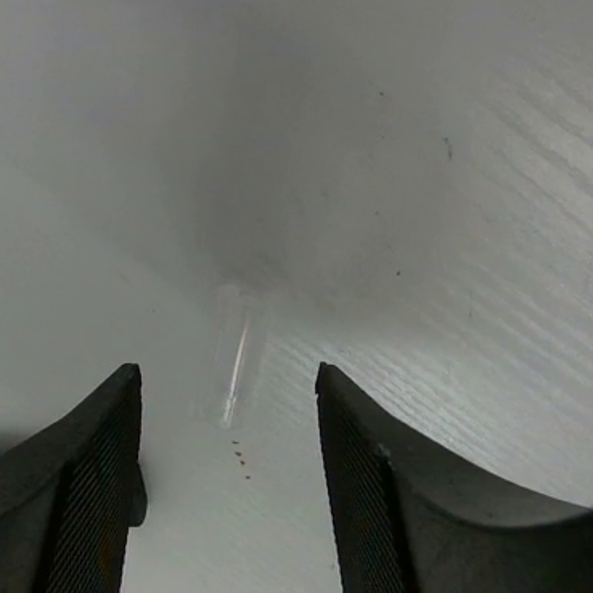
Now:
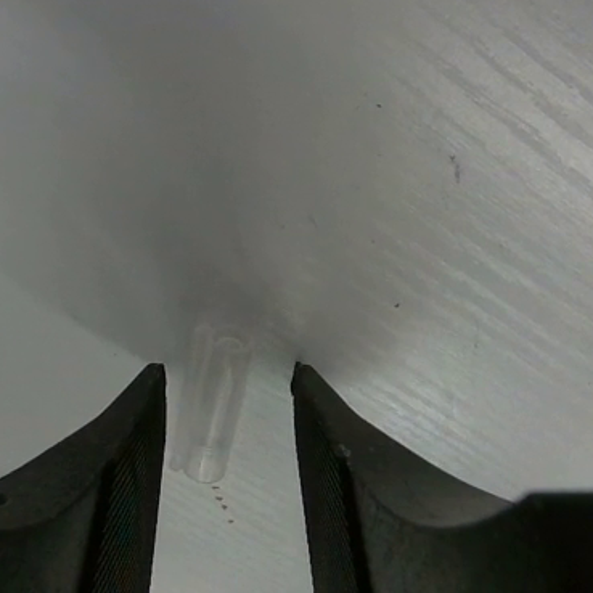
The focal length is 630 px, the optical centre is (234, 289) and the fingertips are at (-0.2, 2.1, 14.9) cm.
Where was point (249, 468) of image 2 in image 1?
[267, 425]
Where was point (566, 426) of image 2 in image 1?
[557, 396]
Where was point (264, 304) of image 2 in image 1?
[280, 267]
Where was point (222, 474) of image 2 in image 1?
[242, 427]
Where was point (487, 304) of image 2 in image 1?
[480, 275]
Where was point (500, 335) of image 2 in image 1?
[492, 304]
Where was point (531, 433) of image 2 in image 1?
[524, 401]
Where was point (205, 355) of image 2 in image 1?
[227, 311]
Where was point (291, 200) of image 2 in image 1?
[306, 175]
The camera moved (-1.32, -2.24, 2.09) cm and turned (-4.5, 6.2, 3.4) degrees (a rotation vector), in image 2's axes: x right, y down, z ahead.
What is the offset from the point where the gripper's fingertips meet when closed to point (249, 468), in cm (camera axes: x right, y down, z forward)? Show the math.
In image 1: (267, 425)
Lens distortion: small
Corrected for the turn = (267, 425) rotated by (4.5, -6.2, -3.4) degrees = (205, 374)
Disparity in y = 374 - 468 = -94 px
Pixels from centre = 374 - 289 = 85 px
Depth = (focal length * move down - pixels from centre * move ahead) / disparity = (630 * (-2.24) - 85 * 2.09) / (-94) = (-1411.2 - 177.65) / (-94) = -1588.85 / (-94) = 16.9 cm
Right of the camera = (x - centre x) * depth / focal length = (249 - 234) * 16.9 / 630 = 0.4 cm
Down from the camera = (y - centre y) * depth / focal length = (468 - 289) * 16.9 / 630 = 4.8 cm
Offset = (right, down, depth) - fingertips = (0.4, 4.8, 16.9) - (-0.2, 2.1, 14.9) = (0.6, 2.7, 2.0) cm
Between the fingers? no
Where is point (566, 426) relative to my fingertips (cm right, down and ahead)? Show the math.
In image 1: (557, 396)
Lens distortion: small
Corrected for the turn = (557, 396) rotated by (4.5, -6.2, -3.4) degrees = (477, 326)
Disparity in y = 326 - 426 = -100 px
Pixels from centre = 326 - 289 = 37 px
Depth = (focal length * move down - pixels from centre * move ahead) / disparity = (630 * (-2.24) - 37 * 2.09) / (-100) = (-1411.2 - 77.33) / (-100) = -1488.53 / (-100) = 14.9 cm
Right of the camera = (x - centre x) * depth / focal length = (566 - 234) * 14.9 / 630 = 7.9 cm
Down from the camera = (y - centre y) * depth / focal length = (426 - 289) * 14.9 / 630 = 3.2 cm
Offset = (right, down, depth) - fingertips = (7.9, 3.2, 14.9) - (-0.2, 2.1, 14.9) = (8.1, 1.1, 0.0) cm
Between the fingers? no
